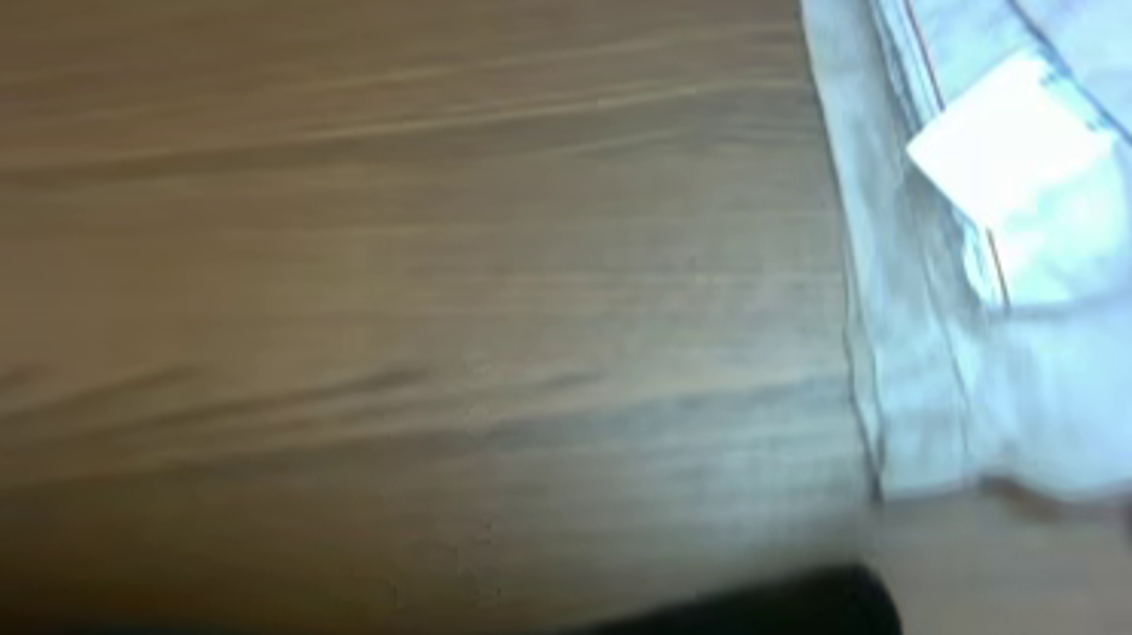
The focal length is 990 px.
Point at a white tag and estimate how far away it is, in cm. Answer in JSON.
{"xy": [1020, 145], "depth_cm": 25.5}
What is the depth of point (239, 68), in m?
0.421
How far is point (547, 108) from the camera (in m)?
0.374
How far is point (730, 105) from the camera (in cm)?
35.1
